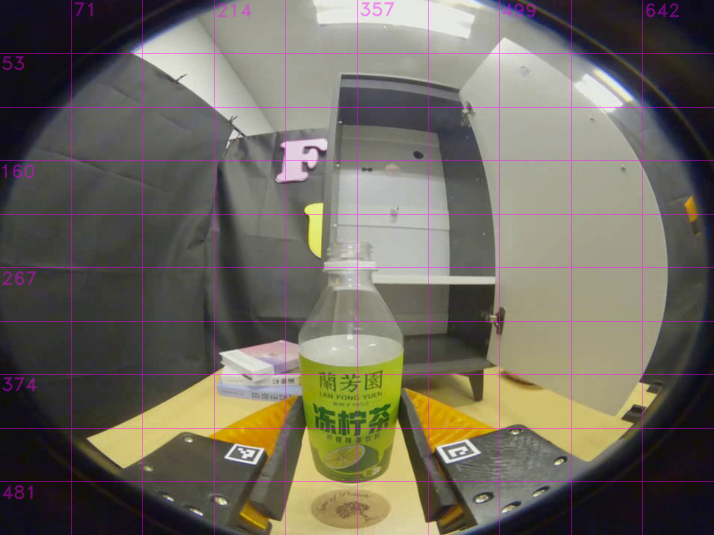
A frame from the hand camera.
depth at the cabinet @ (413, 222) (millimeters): 731
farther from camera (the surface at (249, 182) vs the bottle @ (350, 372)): surface at (249, 182)
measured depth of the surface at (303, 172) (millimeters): 1147
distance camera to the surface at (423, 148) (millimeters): 765
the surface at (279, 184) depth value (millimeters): 1110
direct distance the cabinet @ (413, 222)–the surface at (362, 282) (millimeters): 657
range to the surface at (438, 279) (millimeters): 415
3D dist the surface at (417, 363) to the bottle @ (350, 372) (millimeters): 414
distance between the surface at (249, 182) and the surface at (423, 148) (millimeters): 889
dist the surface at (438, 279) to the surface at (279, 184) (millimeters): 1022
